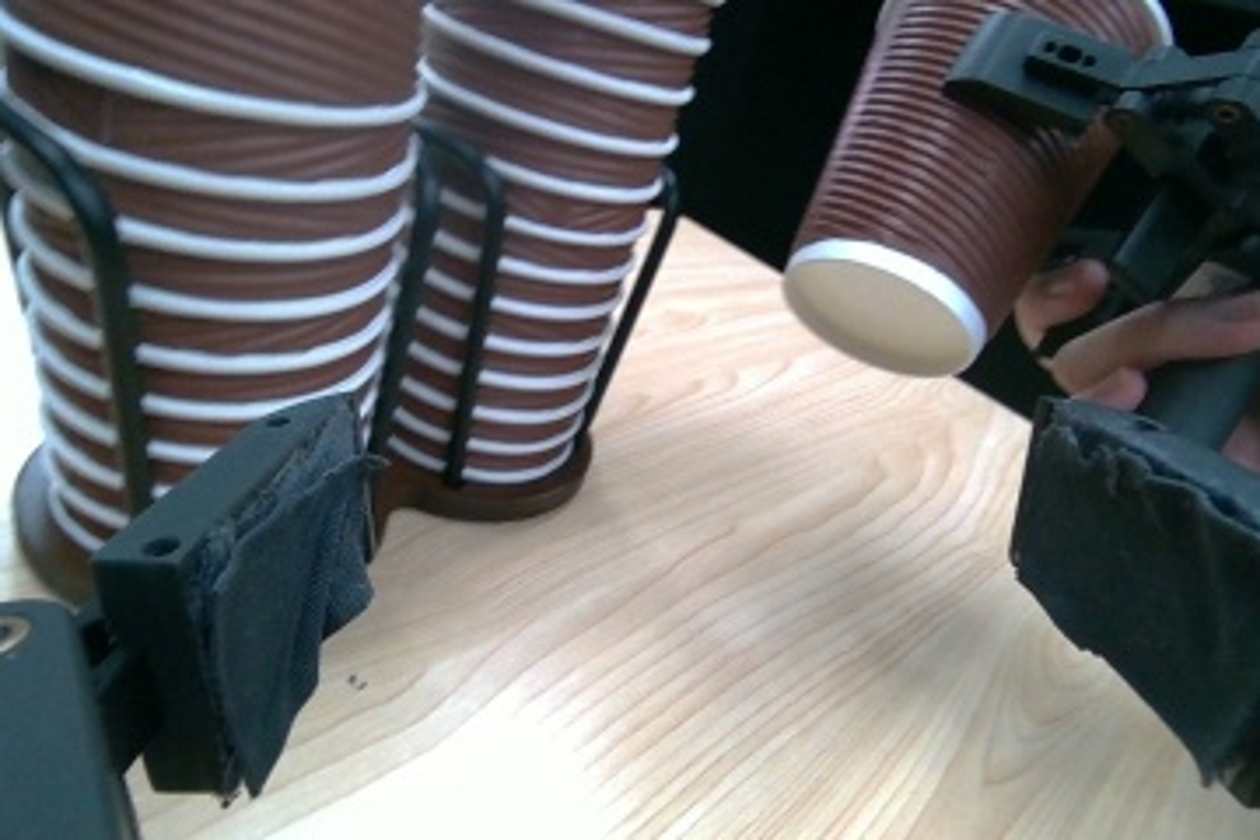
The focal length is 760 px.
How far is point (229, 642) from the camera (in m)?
0.07
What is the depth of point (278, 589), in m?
0.07
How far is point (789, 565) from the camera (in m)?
0.32
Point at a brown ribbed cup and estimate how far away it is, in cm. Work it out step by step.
Location: (946, 197)
Edges: (850, 112), (1072, 209)
Size in pixels = √((1072 - 850)² + (209 - 112)²) = 242 px
Actual size ≈ 6.8 cm
Distance = focal length · actual size / size in pixels = 760 · 6.8 / 242 = 21.4 cm
